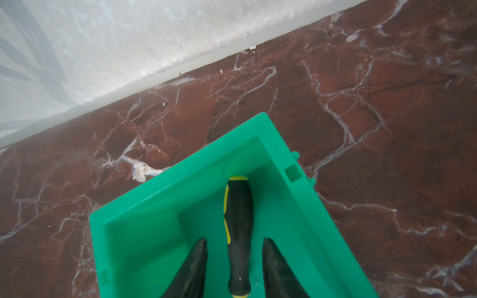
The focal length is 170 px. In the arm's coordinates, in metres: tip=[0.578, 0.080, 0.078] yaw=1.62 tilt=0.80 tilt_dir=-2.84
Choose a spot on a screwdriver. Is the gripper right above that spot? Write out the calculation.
Screwdriver: at (237, 198)
Going straight down, the gripper lands at: (242, 234)
Gap right in the picture ≈ -0.003 m
Gap up in the picture ≈ 0.026 m
Picture right, in the arm's axes = (cos(yaw), sin(yaw)) = (cos(1.62), sin(1.62)) = (-0.049, 0.999)
Picture up, in the arm's axes = (-sin(yaw), cos(yaw)) = (-0.999, -0.049)
Move = gap right × picture right + gap up × picture up = -0.003 × (-0.049, 0.999) + 0.026 × (-0.999, -0.049) = (-0.026, -0.004) m
New position = tip + move = (0.578, 0.080) + (-0.026, -0.004) = (0.552, 0.076) m
Distance to move = √((-0.026)² + (-0.004)²) = 0.026 m
Lined up (within 0.02 m)? 0.026 ≥ 0.02, so no
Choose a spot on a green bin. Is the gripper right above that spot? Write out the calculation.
Green bin: at (148, 228)
Going straight down, the gripper lands at: (242, 234)
Gap right in the picture ≈ -0.067 m
Gap up in the picture ≈ 0.006 m
Picture right, in the arm's axes = (cos(yaw), sin(yaw)) = (cos(1.62), sin(1.62)) = (-0.049, 0.999)
Picture up, in the arm's axes = (-sin(yaw), cos(yaw)) = (-0.999, -0.049)
Move = gap right × picture right + gap up × picture up = -0.067 × (-0.049, 0.999) + 0.006 × (-0.999, -0.049) = (-0.003, -0.067) m
New position = tip + move = (0.578, 0.080) + (-0.003, -0.067) = (0.575, 0.013) m
Distance to move = √((-0.003)² + (-0.067)²) = 0.067 m
Lined up (within 0.02 m)? 0.067 ≥ 0.02, so no
